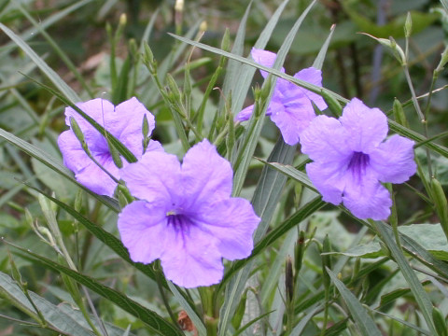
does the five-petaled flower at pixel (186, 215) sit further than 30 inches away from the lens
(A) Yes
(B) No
B
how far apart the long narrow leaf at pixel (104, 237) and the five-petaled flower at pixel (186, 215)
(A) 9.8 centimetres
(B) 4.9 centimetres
B
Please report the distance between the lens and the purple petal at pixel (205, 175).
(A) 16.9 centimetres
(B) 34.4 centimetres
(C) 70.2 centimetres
B
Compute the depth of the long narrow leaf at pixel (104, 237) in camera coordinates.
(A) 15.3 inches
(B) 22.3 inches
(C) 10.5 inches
A
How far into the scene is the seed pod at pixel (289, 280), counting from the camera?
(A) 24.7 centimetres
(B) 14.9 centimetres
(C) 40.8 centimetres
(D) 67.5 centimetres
C
